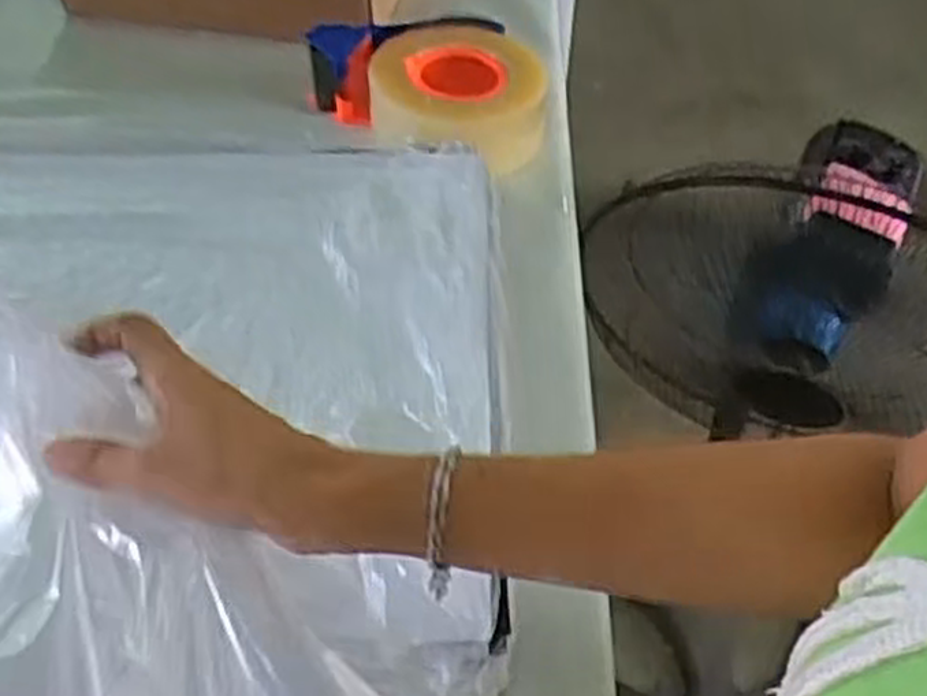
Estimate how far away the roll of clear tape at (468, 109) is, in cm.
79.2
